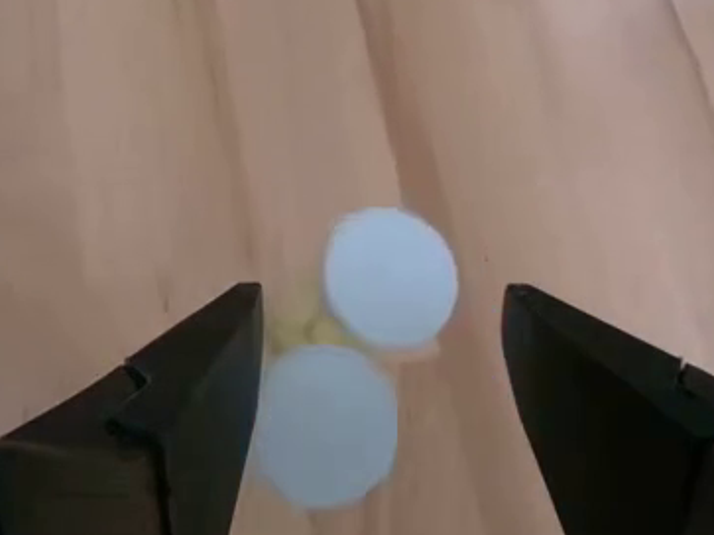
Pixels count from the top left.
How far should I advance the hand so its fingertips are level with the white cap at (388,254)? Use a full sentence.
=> Measured along the approach axis, the fingertips are short of the white cap at (388,254) by 12 mm.
